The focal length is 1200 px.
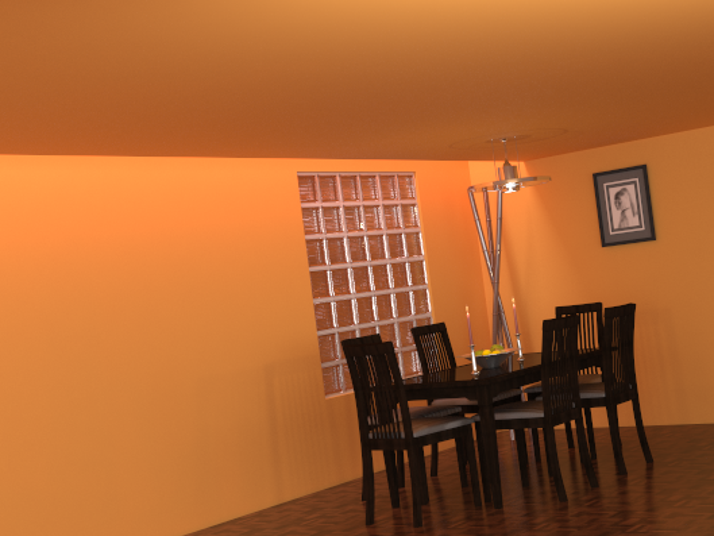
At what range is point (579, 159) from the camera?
7.31 m

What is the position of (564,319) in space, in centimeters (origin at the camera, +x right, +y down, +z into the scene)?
(93, 23, 528)

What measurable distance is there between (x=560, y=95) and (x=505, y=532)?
177 centimetres

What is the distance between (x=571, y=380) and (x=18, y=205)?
254cm

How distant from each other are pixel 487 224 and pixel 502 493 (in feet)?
7.83

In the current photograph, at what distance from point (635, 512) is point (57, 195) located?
282cm

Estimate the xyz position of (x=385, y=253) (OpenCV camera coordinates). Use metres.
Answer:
(0.17, -0.09, 7.09)

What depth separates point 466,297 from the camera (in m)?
7.65

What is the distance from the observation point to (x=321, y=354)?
21.6ft

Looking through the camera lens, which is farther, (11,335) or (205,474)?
(205,474)

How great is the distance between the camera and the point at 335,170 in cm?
680

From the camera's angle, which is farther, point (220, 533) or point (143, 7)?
point (220, 533)

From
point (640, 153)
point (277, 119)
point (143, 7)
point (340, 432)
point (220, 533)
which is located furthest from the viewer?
point (640, 153)

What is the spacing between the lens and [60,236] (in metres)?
5.34

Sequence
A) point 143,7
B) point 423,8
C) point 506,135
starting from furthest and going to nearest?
point 506,135 > point 423,8 > point 143,7

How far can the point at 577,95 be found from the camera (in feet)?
15.9

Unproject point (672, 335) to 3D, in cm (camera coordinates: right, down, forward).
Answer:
(187, 40, 698)

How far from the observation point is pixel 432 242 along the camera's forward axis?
744 centimetres

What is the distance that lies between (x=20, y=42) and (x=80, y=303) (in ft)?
8.54

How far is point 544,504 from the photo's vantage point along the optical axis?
5.19m

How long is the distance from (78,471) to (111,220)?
1.13m

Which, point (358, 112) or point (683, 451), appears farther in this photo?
point (683, 451)

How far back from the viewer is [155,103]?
3928 millimetres
